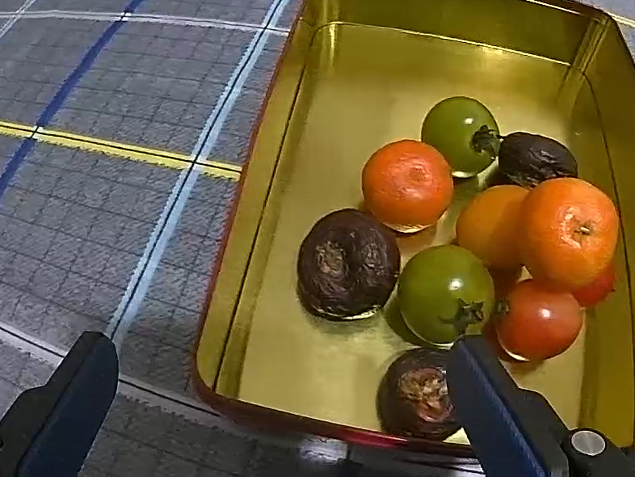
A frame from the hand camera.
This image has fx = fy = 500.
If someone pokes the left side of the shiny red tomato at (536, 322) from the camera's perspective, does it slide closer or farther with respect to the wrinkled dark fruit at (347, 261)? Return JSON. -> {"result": "farther"}
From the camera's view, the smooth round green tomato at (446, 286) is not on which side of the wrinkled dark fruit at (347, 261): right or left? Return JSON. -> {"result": "left"}
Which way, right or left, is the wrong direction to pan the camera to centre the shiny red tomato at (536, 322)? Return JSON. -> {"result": "left"}
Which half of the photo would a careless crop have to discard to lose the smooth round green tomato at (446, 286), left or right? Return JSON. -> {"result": "right"}
